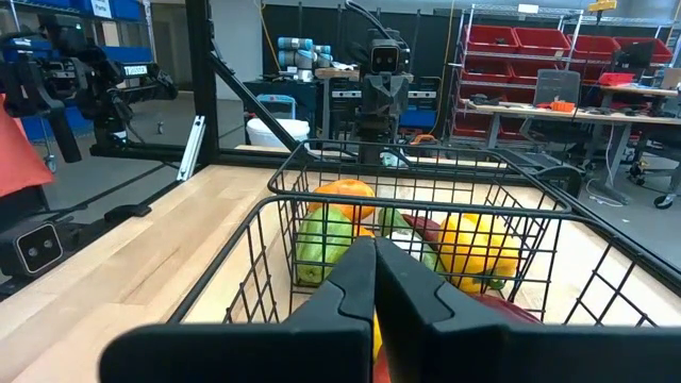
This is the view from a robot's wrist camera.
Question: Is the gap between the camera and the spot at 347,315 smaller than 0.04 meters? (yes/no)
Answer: No.

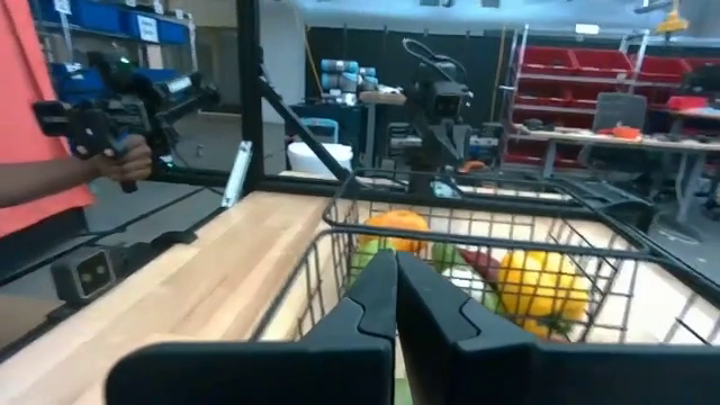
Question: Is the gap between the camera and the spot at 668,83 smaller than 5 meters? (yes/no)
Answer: Yes.

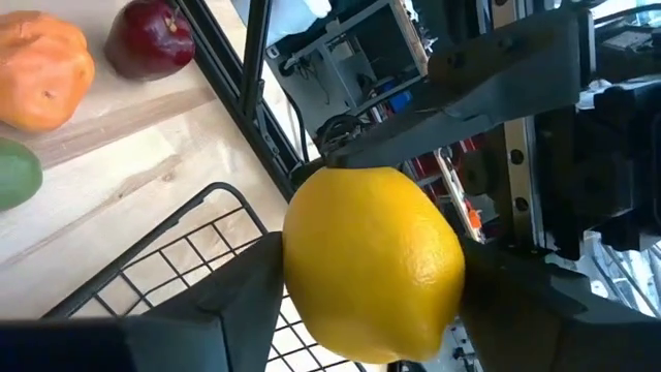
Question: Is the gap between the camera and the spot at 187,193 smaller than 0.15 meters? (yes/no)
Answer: No.

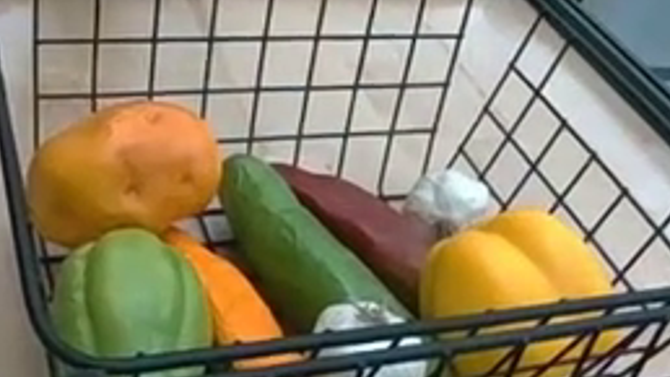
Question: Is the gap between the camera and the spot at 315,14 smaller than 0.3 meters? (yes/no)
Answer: No.

